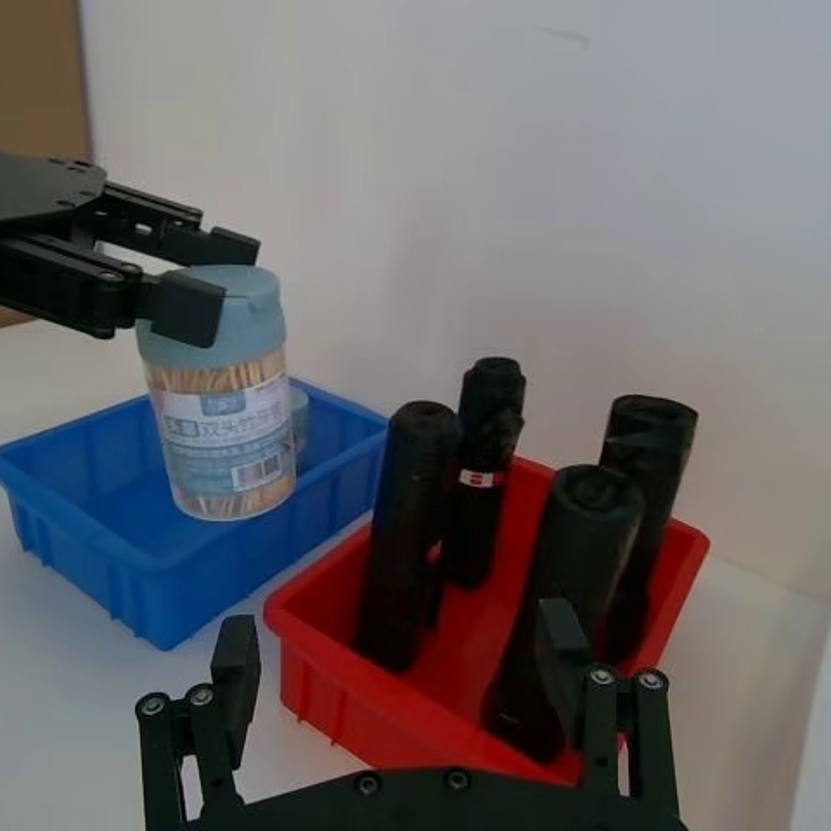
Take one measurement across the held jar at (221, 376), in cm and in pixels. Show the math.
Actual size: about 8.9 cm
Opposite edges: (197, 267), (254, 517)
Size in the image = sqrt((254 - 197)^2 + (517 - 267)^2) = 256 px
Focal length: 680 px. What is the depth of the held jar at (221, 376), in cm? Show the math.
Depth = focal length * actual size / size in the image = 680 * 8.9 / 256 = 23.6 cm
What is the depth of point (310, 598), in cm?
36.6
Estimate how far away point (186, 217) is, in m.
0.254
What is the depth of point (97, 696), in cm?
37.3
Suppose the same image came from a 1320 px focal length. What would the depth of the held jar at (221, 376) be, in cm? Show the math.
Depth = focal length * actual size / size in the image = 1320 * 8.9 / 256 = 45.9 cm
